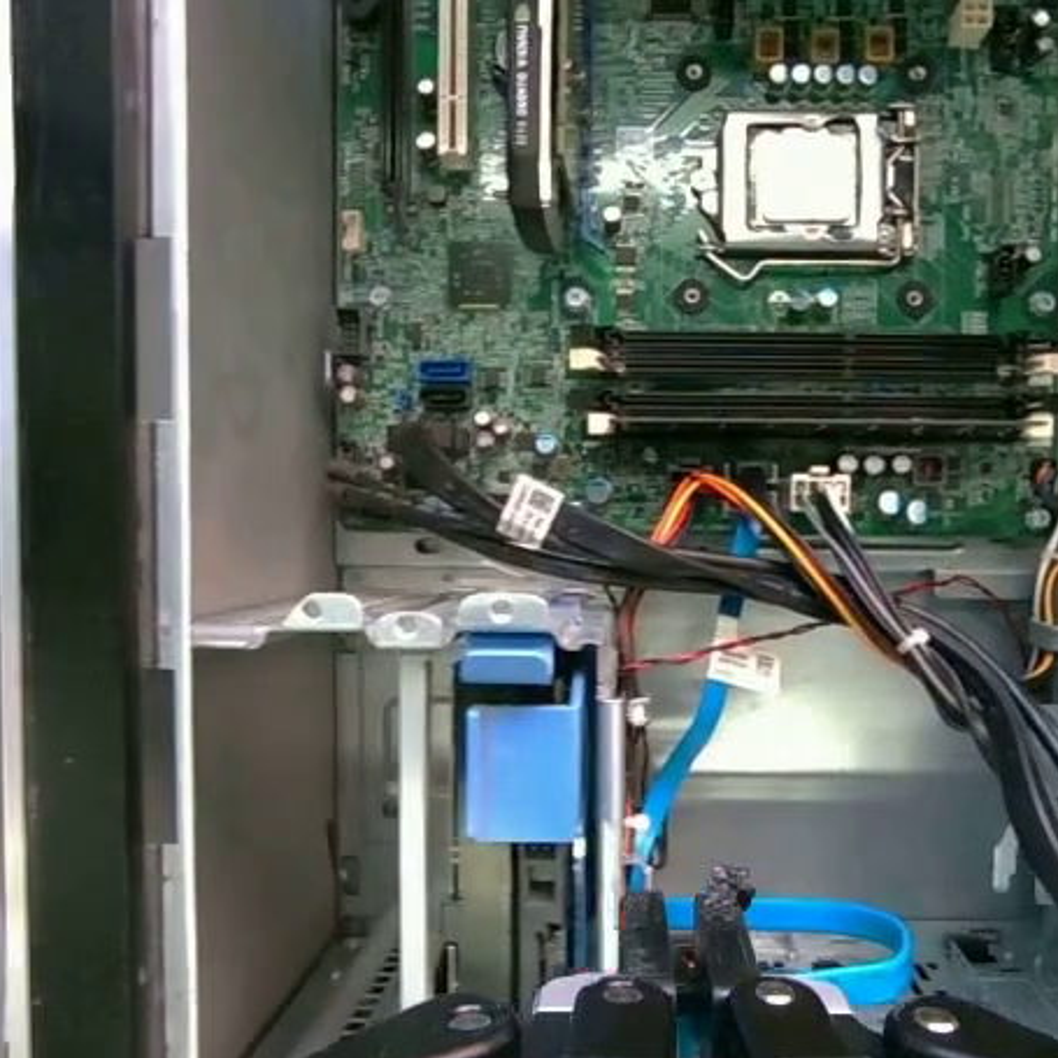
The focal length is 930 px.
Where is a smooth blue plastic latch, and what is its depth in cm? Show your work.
Pixel: (524, 749)
Edge pixels: (525, 705), (525, 842)
Span in pixels = 842 - 705 = 137 px
Physical span ≈ 2.6 cm
Distance = focal length * physical span / span in pixels = 930 * 2.6 / 137 = 17.6 cm
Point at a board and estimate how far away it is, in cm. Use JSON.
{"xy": [435, 277], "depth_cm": 30.9}
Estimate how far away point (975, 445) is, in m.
0.31
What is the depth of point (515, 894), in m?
0.18
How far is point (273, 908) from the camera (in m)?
0.26
